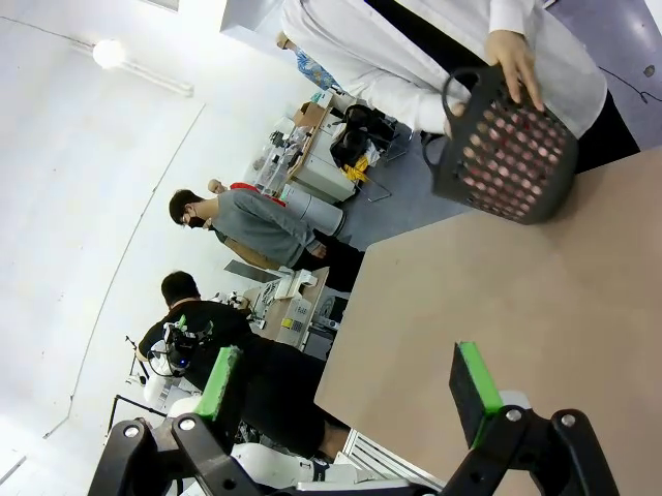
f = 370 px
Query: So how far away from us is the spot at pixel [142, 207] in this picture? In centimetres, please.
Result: 426.5 cm
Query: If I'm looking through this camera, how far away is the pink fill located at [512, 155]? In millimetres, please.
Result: 542 mm
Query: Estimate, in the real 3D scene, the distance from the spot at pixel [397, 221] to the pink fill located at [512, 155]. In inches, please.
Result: 108.8 in
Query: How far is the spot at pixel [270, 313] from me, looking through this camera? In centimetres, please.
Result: 263.8 cm
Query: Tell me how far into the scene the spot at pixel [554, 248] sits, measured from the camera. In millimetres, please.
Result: 584 mm
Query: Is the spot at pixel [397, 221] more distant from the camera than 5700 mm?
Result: no
